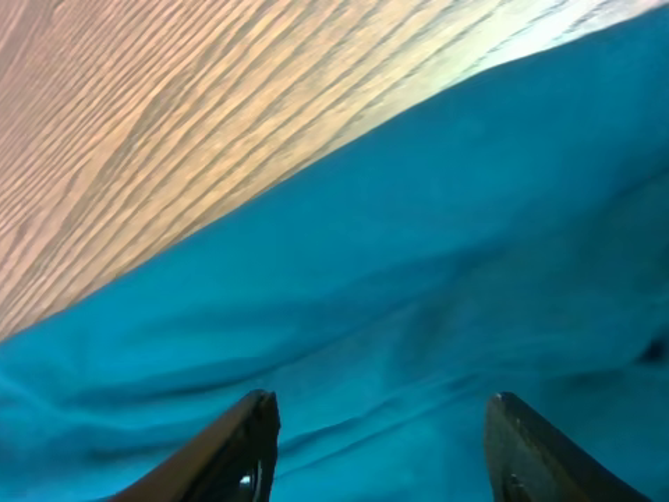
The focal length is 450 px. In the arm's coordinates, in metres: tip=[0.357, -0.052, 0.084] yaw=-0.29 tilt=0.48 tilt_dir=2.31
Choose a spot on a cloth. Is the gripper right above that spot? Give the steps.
Cloth: pixel (502, 250)
Where the gripper would land: (473, 300)
Offset right in the picture ≈ 0.009 m
Offset up in the picture ≈ 0.019 m
Picture right, in the arm's axes = (cos(yaw), sin(yaw)) = (cos(-0.29), sin(-0.29)) = (0.958, -0.286)
Picture up, in the arm's axes = (-sin(yaw), cos(yaw)) = (0.286, 0.958)
Move = offset right · picture right + offset up · picture up = 0.009 · (0.958, -0.286) + 0.019 · (0.286, 0.958) = (0.014, 0.016) m
New position = tip + move = (0.357, -0.052) + (0.014, 0.016) = (0.371, -0.036) m
Length of the move = √(0.014² + 0.016²) = 0.021 m
Lined up (within 0.02 m)? 0.021 ≥ 0.02, so no
